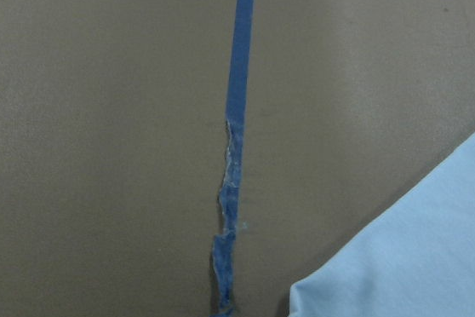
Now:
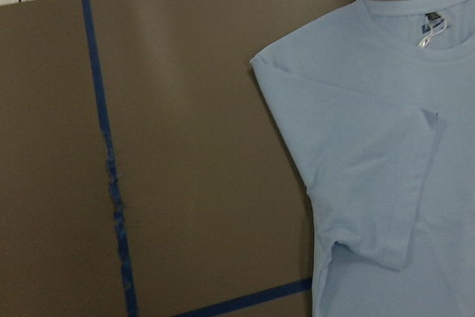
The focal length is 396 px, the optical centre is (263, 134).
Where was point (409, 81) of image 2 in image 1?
out of view
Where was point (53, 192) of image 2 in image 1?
[96, 220]
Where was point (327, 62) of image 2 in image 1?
out of view
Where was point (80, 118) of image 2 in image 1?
[192, 85]
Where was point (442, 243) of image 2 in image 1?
out of view
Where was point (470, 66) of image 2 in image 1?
out of view
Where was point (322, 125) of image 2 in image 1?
out of view
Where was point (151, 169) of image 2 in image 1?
[316, 231]
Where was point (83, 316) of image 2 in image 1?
out of view
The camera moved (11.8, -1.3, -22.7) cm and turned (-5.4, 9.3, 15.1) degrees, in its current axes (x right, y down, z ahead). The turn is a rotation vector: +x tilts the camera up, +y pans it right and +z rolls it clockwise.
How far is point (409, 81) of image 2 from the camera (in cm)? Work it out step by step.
In image 1: out of view, so can't triangulate
Depth by eye ~ 46.3 cm
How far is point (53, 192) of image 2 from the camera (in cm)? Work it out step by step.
In image 1: (96, 220)
Lens distortion: small
Corrected for the turn = (96, 220) rotated by (5.4, -9.3, -15.1) degrees = (46, 239)
Shift in y = 239 - 192 = 47 px
Pixels from centre = 239 - 134 = 105 px
Depth = (focal length * move down - pixels from centre * move ahead) / shift = (396 * (-1.3) - 105 * (-22.7)) / 47 = (-514.8 - (-2383.5)) / 47 = 1868.7 / 47 = 39.8 cm
